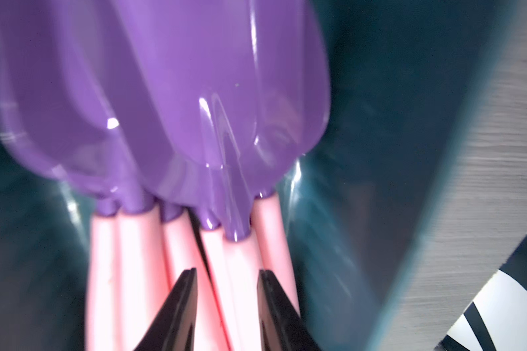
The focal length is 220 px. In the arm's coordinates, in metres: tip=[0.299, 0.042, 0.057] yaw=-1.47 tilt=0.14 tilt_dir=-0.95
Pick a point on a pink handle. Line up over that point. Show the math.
Pink handle: pixel (180, 243)
Where the gripper would land: (229, 252)
Offset right in the picture ≈ -0.024 m
Offset up in the picture ≈ 0.002 m
Picture right, in the arm's axes = (cos(yaw), sin(yaw)) = (cos(-1.47), sin(-1.47)) = (0.101, -0.995)
Picture up, in the arm's axes = (-sin(yaw), cos(yaw)) = (0.995, 0.101)
Move = offset right × picture right + offset up × picture up = -0.024 × (0.101, -0.995) + 0.002 × (0.995, 0.101) = (0.000, 0.024) m
Target = tip + move = (0.299, 0.042) + (0.000, 0.024) = (0.299, 0.066) m
Distance to move = √(0.000² + 0.024²) = 0.024 m
Already lined up (within 0.02 m)? 0.024 ≥ 0.02, so no
